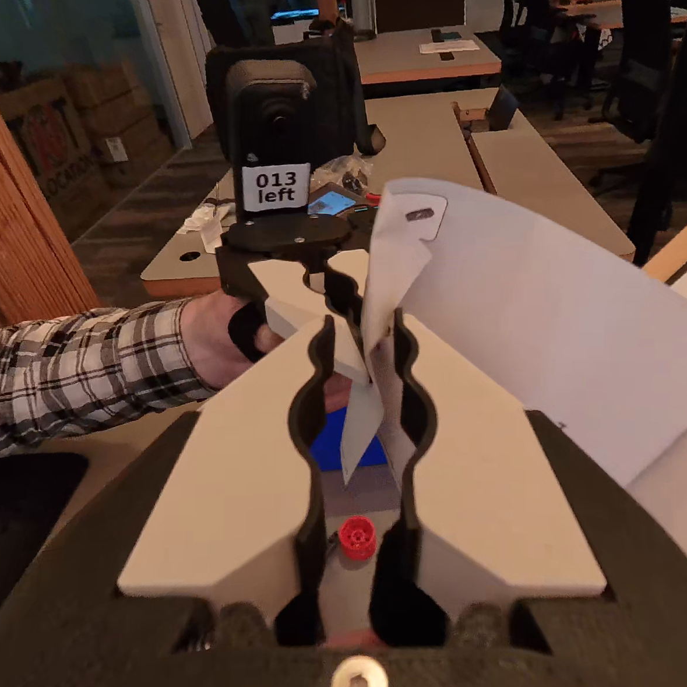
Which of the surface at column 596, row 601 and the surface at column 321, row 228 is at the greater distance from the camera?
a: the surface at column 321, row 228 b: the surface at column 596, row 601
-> a
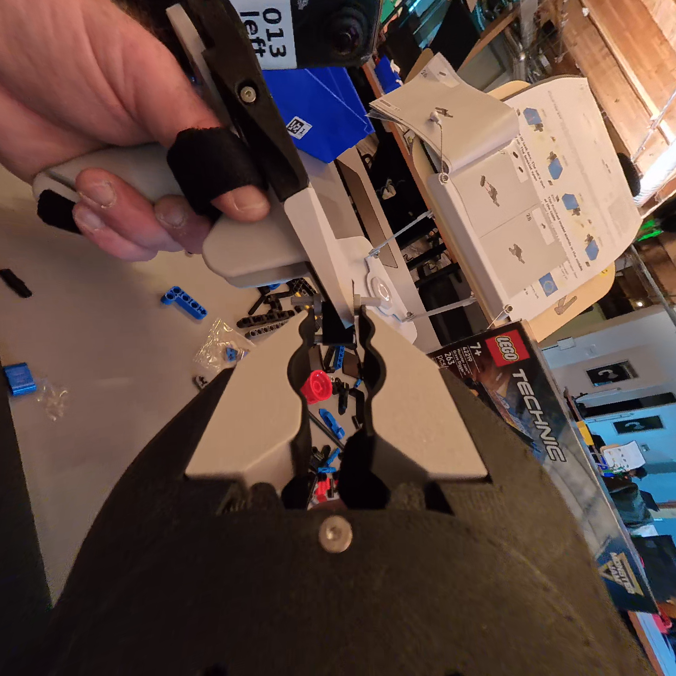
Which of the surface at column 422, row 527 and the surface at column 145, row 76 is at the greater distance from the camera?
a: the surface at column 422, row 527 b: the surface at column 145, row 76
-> b
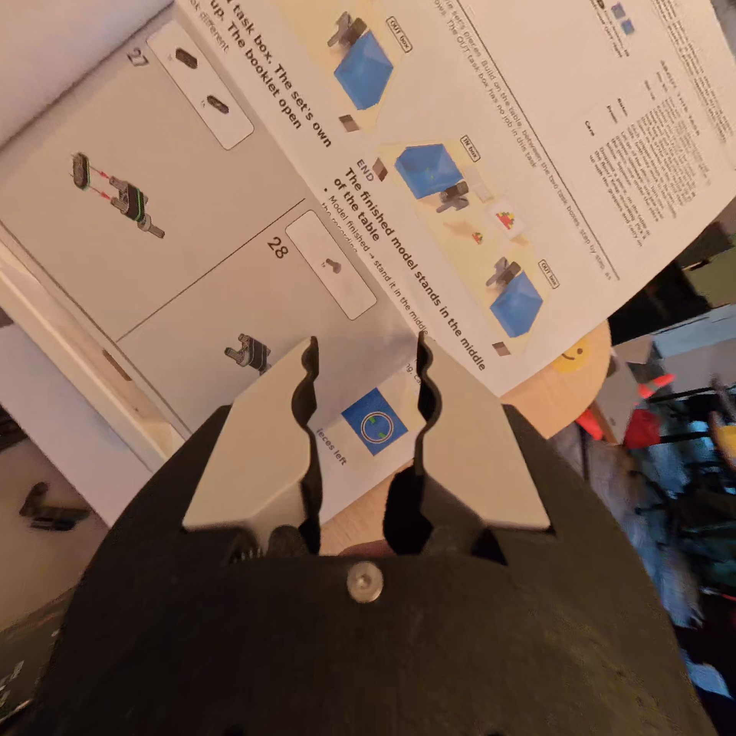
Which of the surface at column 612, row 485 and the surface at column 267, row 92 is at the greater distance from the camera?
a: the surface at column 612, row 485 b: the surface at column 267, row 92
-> a
